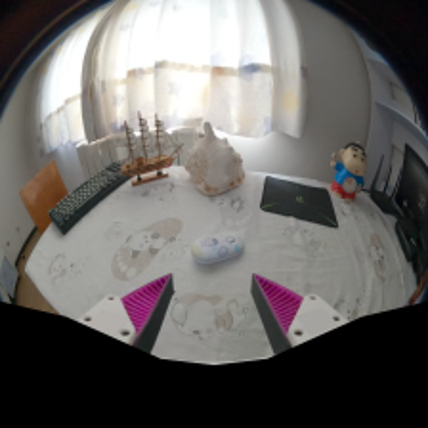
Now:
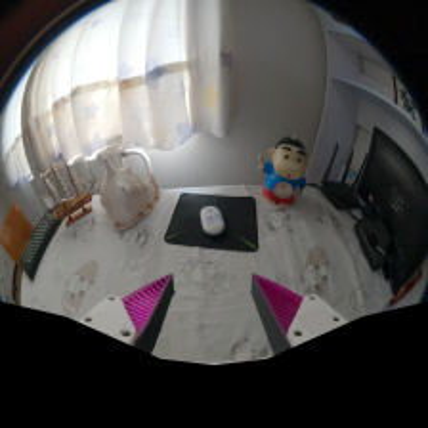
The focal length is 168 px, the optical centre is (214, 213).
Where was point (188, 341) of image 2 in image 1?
hidden
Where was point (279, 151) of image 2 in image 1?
[349, 151]
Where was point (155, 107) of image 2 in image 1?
[247, 97]
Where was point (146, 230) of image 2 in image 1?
[239, 198]
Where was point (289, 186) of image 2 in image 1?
[354, 182]
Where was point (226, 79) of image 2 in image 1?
[304, 88]
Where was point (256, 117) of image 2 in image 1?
[322, 126]
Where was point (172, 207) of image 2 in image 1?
[261, 184]
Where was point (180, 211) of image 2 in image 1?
[269, 188]
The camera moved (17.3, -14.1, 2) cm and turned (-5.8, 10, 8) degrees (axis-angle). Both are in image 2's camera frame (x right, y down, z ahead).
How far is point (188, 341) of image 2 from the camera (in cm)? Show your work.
Match in image 1: hidden, so can't triangulate
Depth by eye ≈ 25.7 cm
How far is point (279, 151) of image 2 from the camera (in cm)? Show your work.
Match in image 1: (349, 151)
Lens distortion: too large to triangulate
Depth by eye ≈ 42.7 cm
